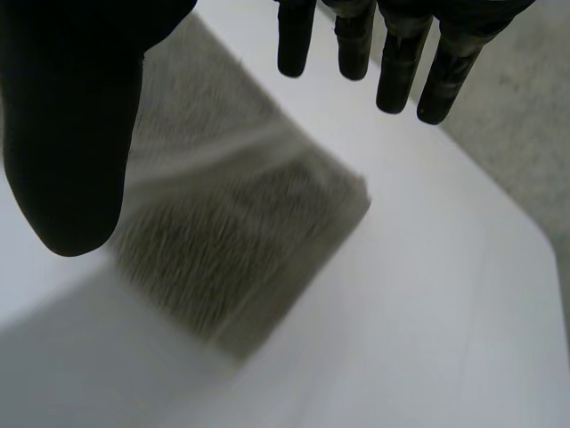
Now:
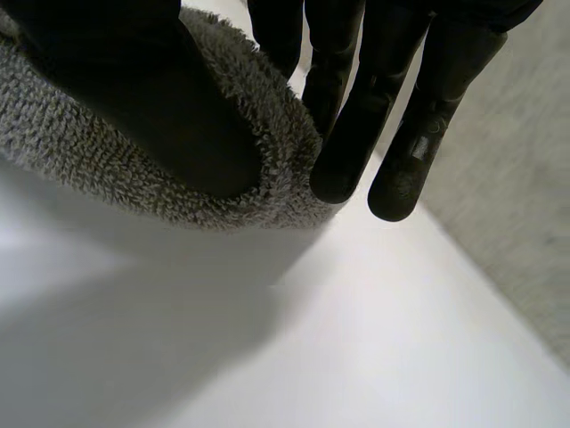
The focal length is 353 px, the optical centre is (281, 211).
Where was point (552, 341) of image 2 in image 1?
[506, 181]
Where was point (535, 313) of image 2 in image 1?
[491, 157]
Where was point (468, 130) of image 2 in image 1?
out of view
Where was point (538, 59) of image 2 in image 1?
out of view
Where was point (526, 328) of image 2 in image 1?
[481, 172]
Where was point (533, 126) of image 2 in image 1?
out of view
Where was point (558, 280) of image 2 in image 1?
[511, 120]
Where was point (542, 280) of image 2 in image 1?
[496, 123]
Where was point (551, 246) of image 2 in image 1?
[504, 87]
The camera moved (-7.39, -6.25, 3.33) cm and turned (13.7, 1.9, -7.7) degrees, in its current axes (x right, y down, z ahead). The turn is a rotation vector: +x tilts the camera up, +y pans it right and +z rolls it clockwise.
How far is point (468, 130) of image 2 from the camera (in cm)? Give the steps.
Match in image 1: out of view, so can't triangulate
Depth ≈ 54.1 cm
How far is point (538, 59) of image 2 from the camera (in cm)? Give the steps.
Match in image 1: out of view, so can't triangulate
Depth ≈ 48.3 cm
